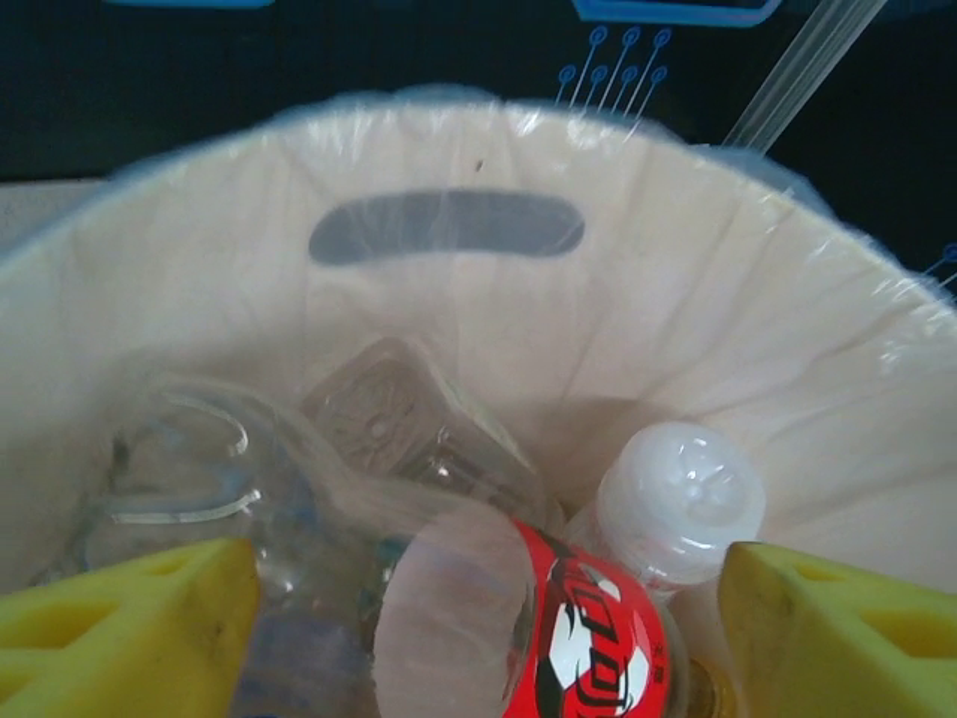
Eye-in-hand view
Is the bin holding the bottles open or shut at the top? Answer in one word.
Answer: Open
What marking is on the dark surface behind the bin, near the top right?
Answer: Blue circles with thin lines
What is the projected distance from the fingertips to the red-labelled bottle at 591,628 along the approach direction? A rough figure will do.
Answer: 43mm.
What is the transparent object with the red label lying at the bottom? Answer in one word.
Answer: Bottle
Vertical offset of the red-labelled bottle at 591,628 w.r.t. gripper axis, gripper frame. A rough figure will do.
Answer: 68mm down.
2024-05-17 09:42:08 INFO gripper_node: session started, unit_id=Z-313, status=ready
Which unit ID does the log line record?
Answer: The log line records the unit ID Z-313.
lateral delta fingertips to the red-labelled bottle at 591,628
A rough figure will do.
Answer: 30mm to the right.
